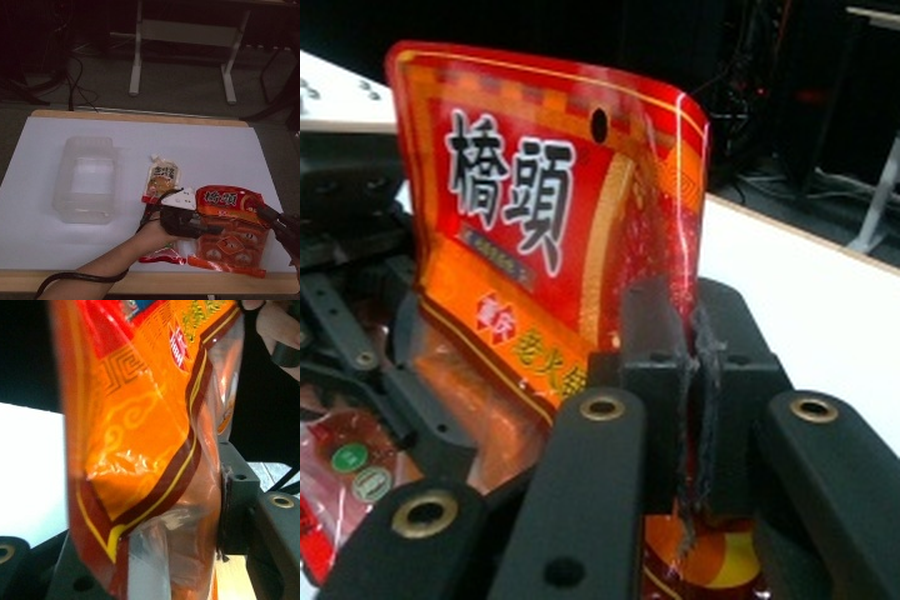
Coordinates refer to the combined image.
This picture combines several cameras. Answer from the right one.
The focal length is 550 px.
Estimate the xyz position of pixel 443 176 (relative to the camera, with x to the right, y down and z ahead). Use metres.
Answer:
(-0.047, -0.037, 0.164)

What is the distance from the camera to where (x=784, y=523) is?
7.0 centimetres

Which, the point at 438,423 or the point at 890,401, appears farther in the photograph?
the point at 890,401

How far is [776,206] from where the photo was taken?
2.000 meters

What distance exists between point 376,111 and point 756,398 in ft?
0.584

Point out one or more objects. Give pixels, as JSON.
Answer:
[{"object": "snack bag", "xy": [556, 226]}]

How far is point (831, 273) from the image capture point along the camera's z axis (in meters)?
0.495

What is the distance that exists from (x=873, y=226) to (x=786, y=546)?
1.862 metres

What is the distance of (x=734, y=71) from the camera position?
185.2cm

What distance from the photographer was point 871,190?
6.500 ft

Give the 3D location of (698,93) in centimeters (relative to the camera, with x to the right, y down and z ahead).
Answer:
(30.0, -62.3, 162.6)

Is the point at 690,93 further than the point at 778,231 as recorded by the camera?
Yes

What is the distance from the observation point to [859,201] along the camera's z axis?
2047 millimetres

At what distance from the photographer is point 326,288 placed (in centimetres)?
19.9

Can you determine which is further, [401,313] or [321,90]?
[401,313]

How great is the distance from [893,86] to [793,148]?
41.3cm

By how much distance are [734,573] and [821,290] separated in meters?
0.425

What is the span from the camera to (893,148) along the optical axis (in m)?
1.568
